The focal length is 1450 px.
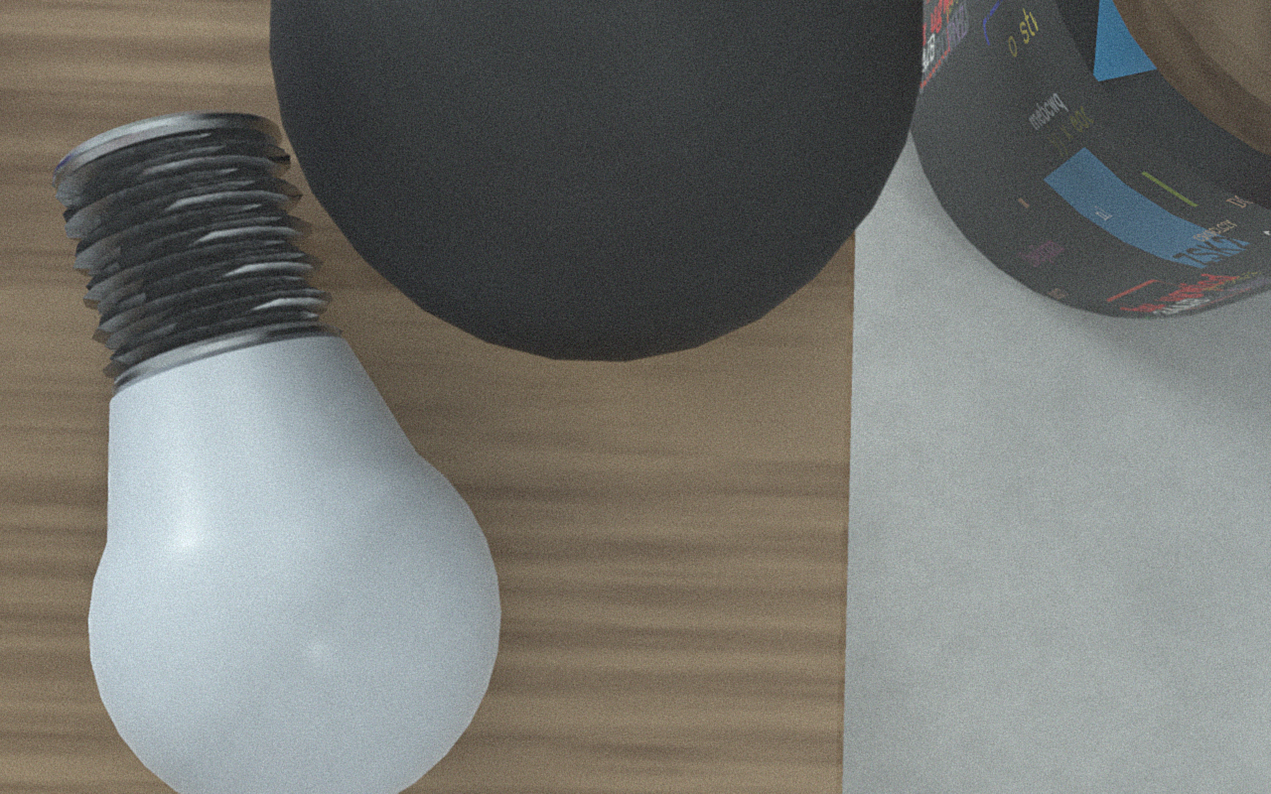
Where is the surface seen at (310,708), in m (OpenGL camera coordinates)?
(-0.031, -0.029, -0.138)

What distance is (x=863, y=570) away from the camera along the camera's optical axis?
0.261 metres

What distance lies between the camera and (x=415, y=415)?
0.595 feet

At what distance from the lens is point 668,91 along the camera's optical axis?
0.121 metres

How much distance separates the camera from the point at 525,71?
0.120 metres

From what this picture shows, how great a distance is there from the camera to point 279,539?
13.9cm

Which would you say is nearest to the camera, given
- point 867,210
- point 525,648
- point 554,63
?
point 554,63

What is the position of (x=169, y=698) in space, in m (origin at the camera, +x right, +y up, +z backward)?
(-0.044, -0.029, -0.138)

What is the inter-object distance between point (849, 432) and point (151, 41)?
0.101 meters

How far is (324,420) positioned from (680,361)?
51 mm

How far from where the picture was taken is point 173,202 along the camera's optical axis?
0.488 feet

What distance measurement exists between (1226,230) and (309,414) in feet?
0.401

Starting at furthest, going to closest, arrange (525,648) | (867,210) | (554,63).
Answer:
(525,648)
(867,210)
(554,63)

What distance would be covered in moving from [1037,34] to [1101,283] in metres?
0.061

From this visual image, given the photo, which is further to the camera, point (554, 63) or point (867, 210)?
point (867, 210)

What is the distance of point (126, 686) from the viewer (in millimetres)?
141

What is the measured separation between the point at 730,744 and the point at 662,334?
0.062 m

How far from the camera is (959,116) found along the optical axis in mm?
232

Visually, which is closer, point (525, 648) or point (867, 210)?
point (867, 210)

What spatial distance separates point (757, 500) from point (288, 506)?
63 millimetres

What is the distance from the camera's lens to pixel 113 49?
0.185 metres

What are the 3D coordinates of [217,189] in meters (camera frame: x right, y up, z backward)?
(-0.044, 0.022, -0.152)

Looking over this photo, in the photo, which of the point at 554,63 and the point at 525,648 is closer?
the point at 554,63
